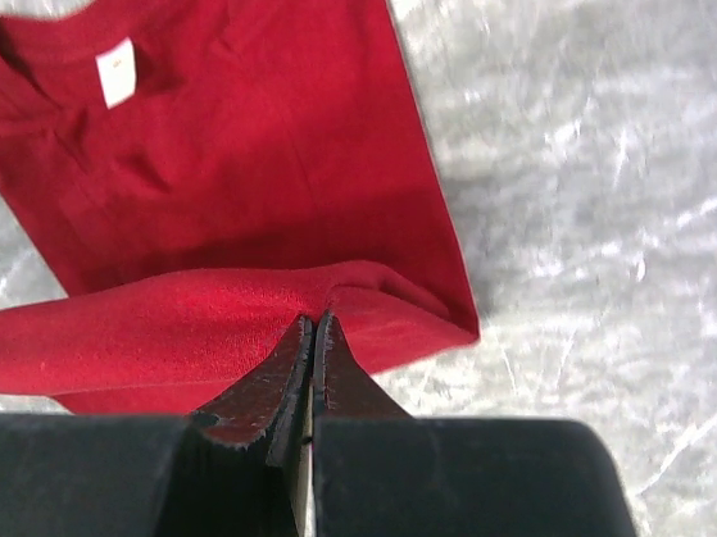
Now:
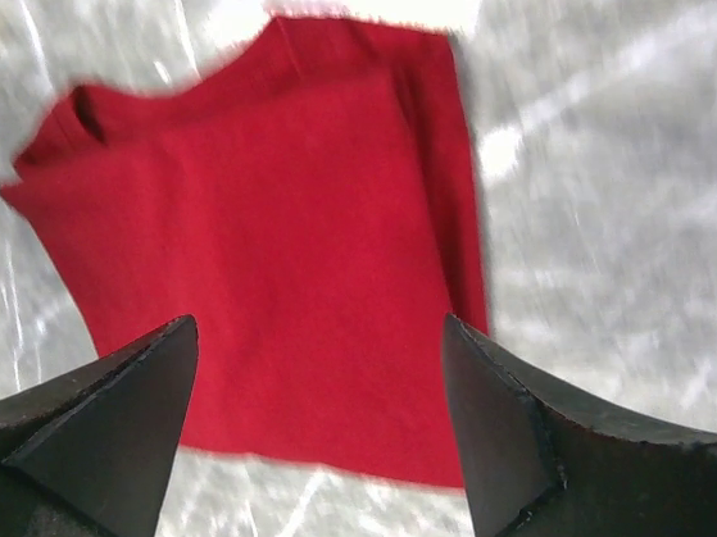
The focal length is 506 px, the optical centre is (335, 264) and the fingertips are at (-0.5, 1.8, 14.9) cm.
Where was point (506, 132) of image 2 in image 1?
out of view
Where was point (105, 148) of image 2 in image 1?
[32, 83]
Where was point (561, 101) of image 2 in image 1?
out of view
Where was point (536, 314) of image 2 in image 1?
[471, 131]
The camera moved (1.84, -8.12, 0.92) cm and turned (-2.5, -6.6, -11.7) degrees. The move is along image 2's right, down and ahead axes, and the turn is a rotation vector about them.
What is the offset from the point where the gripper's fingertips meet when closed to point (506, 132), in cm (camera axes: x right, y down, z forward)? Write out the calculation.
Same point in image 1: out of view, so can't triangulate
Estimated depth: about 20.6 cm
Right of the camera = (x - centre x) * depth / focal length = (506 - 335) * 20.6 / 506 = 7.0 cm
Down from the camera = (y - centre y) * depth / focal length = (132 - 264) * 20.6 / 506 = -5.4 cm
From the fingertips = (right, down, depth) - fingertips = (7.0, -5.4, 20.6) - (-0.5, 1.8, 14.9) = (7.5, -7.2, 5.7) cm
Is that point where the fingertips would close? no
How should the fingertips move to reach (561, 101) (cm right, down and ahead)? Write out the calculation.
Same point in image 1: out of view, so can't triangulate
Estimated depth: about 19.4 cm
Right of the camera = (x - centre x) * depth / focal length = (561 - 335) * 19.4 / 506 = 8.7 cm
Down from the camera = (y - centre y) * depth / focal length = (101 - 264) * 19.4 / 506 = -6.2 cm
From the fingertips = (right, down, depth) - fingertips = (8.7, -6.2, 19.4) - (-0.5, 1.8, 14.9) = (9.2, -8.0, 4.5) cm
Is that point where the fingertips would close? no
